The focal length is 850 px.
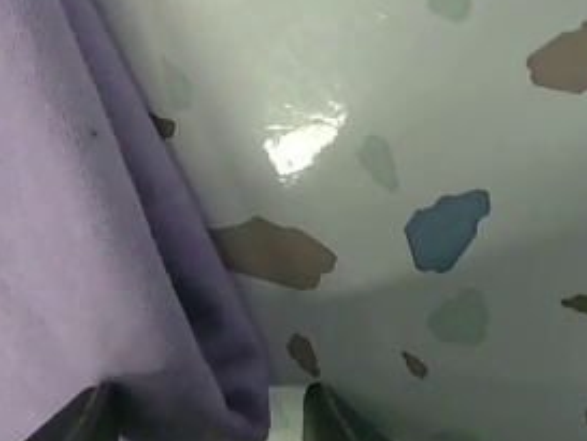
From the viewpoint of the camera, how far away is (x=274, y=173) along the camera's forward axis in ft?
0.428

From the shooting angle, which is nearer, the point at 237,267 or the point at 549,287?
the point at 549,287

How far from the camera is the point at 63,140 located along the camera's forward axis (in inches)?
4.95

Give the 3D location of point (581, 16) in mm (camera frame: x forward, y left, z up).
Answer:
(102, -33, 23)

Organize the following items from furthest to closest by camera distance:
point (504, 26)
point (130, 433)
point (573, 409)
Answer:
point (130, 433), point (573, 409), point (504, 26)

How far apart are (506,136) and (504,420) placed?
0.047 metres

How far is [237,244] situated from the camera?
0.140 m

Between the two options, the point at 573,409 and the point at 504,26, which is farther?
the point at 573,409

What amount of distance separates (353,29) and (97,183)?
0.144 ft

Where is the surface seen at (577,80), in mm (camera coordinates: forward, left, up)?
(106, -33, 16)

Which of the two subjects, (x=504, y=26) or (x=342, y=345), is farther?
(x=342, y=345)

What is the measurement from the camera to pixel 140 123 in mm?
134

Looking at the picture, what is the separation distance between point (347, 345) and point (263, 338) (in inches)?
0.63

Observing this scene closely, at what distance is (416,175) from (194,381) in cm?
4.9

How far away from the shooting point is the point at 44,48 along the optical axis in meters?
0.121

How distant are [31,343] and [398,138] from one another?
0.251 ft

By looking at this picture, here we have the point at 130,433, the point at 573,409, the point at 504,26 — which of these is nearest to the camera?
the point at 504,26

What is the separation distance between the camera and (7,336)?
0.498 ft

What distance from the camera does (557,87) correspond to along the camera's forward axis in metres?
0.107

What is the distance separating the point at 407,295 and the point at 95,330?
0.170ft

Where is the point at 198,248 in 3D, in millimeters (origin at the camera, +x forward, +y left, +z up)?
(140, 16, -5)

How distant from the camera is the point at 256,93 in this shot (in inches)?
4.94

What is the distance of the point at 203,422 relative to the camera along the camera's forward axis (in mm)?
140
